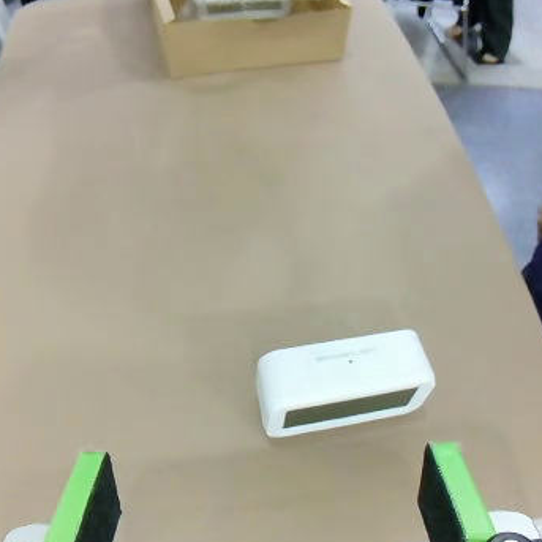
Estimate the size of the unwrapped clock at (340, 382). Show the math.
True span ≈ 13.6 cm
Edges: (257, 398), (430, 366)
Span in the image = sqrt((430 - 257)^2 + (398 - 366)^2) = 176 px
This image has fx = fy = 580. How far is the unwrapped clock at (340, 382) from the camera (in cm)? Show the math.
Distance from the camera = focal length * true span / span in the image = 580 * 13.6 / 176 = 44.8 cm
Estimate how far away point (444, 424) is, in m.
0.484
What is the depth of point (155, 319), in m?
0.524
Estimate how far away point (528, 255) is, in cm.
172.9
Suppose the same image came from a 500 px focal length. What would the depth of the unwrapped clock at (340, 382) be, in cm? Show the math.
Distance from the camera = focal length * true span / span in the image = 500 * 13.6 / 176 = 38.6 cm
